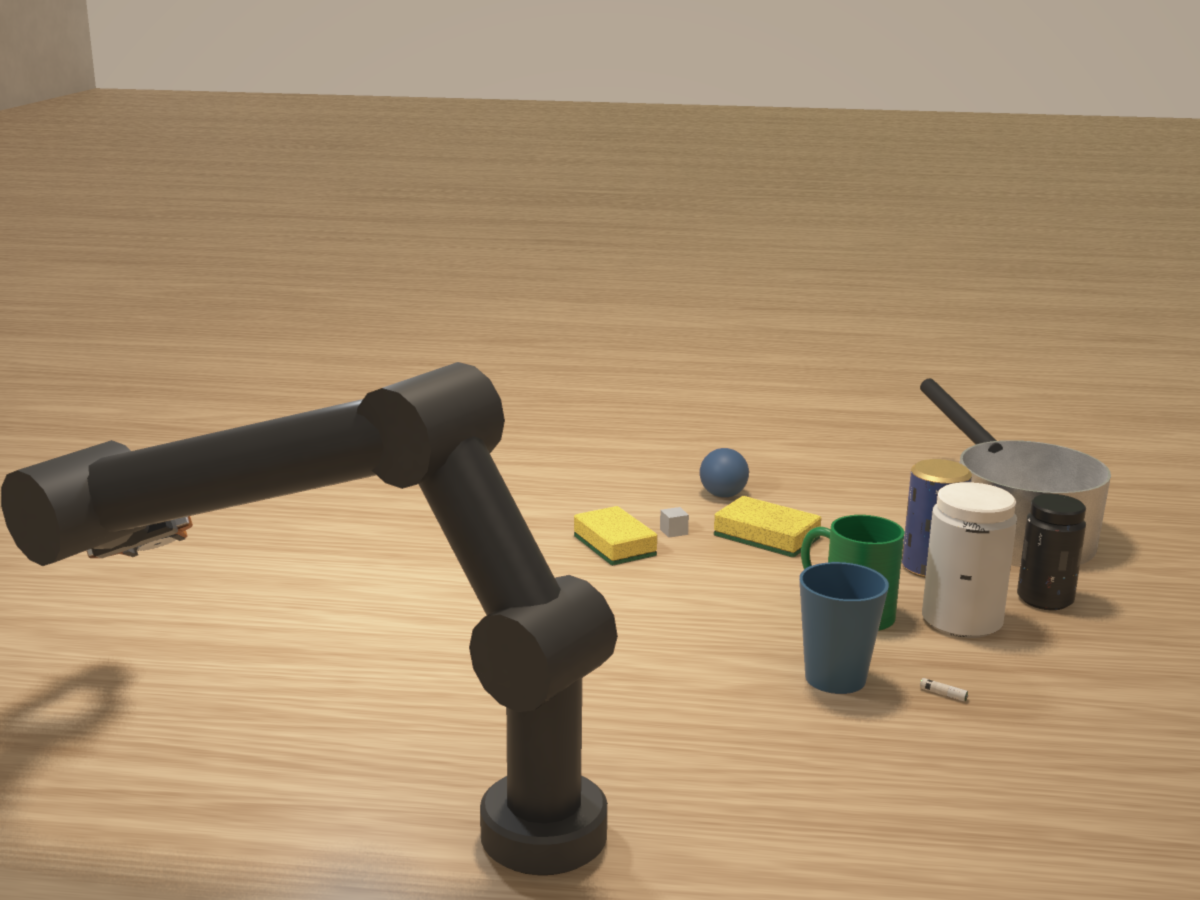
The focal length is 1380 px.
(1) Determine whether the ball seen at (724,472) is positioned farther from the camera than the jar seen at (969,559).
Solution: Yep
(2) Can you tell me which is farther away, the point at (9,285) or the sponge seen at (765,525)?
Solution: The point at (9,285), by depth.
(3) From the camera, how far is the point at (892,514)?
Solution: Roughly 5.6 feet.
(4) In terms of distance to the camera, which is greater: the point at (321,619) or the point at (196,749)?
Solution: The point at (321,619) sits farther back.
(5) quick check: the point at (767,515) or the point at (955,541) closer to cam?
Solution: Should be the point at (955,541).
